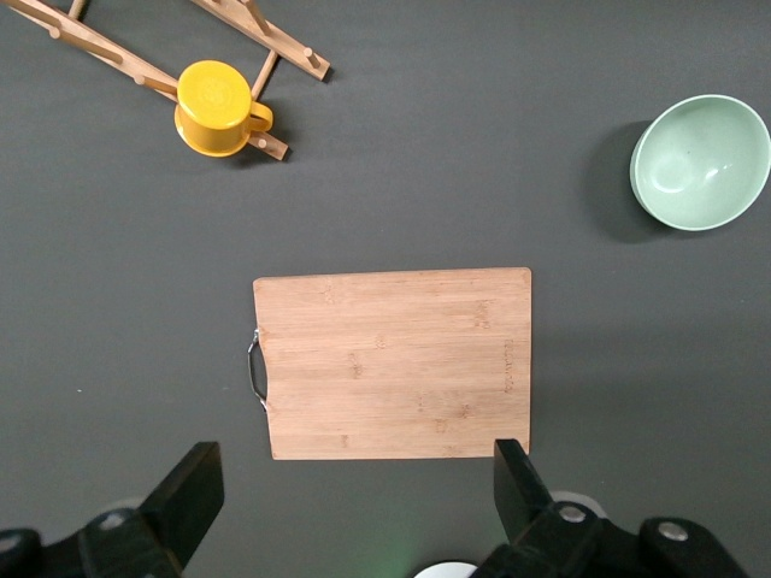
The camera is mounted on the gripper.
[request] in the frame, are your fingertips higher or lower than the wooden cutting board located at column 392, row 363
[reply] In the frame, the fingertips appear lower than the wooden cutting board located at column 392, row 363.
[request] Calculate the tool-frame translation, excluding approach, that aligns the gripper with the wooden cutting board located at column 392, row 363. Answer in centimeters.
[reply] Right by 1 centimeter; down by 6 centimeters.
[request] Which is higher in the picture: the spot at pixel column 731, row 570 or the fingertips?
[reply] The fingertips are higher in the picture.
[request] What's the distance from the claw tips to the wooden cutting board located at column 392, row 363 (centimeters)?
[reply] 41 centimeters.
